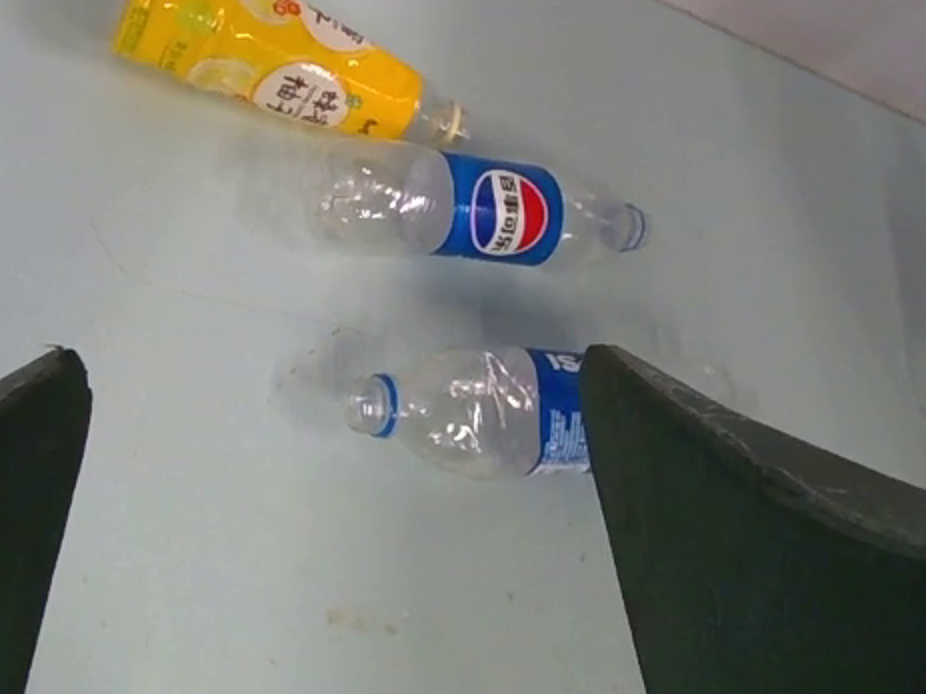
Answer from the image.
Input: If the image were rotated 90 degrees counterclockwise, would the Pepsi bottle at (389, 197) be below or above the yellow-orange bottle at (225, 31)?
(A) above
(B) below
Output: A
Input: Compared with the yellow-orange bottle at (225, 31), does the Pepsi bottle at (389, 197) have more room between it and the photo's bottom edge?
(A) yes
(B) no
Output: B
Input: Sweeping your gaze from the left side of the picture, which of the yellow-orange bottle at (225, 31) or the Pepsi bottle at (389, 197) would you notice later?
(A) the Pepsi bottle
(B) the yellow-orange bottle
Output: A
